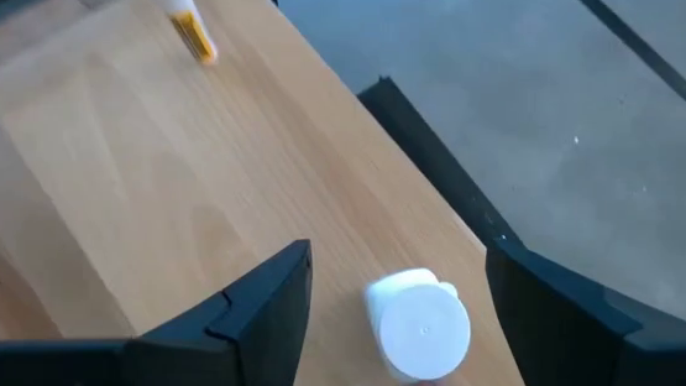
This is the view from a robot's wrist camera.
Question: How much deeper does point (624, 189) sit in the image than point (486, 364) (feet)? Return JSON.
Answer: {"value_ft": 3.5}

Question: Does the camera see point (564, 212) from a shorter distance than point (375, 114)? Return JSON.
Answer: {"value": false}

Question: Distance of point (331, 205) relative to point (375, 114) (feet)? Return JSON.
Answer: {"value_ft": 2.0}

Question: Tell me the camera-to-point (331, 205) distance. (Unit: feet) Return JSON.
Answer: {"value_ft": 0.9}

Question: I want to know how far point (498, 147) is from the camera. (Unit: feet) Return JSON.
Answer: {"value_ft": 4.4}

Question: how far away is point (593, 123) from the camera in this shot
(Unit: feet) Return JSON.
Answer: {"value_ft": 4.5}

